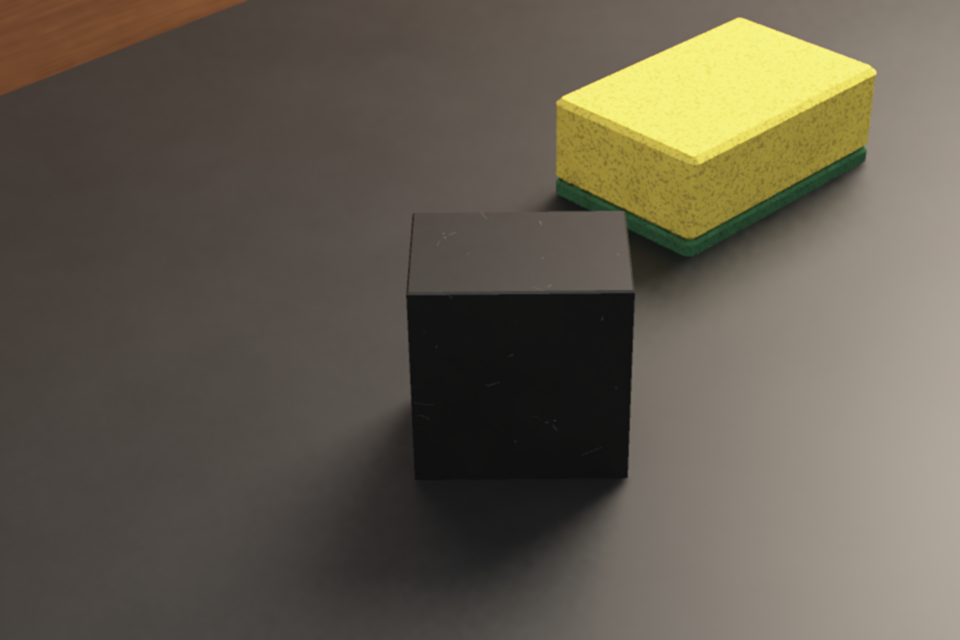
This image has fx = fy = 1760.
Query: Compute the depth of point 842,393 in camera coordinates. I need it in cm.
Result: 51.0cm or so.
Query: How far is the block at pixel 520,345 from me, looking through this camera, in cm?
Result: Around 45.4cm.
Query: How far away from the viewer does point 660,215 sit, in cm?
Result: Roughly 57.4cm from the viewpoint.
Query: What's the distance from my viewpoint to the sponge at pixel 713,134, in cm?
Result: Roughly 56.7cm from the viewpoint.
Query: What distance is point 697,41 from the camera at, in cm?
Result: It's 62.7cm away.
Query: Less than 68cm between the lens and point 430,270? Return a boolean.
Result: true
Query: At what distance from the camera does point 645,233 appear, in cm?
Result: Looks like 58.3cm.
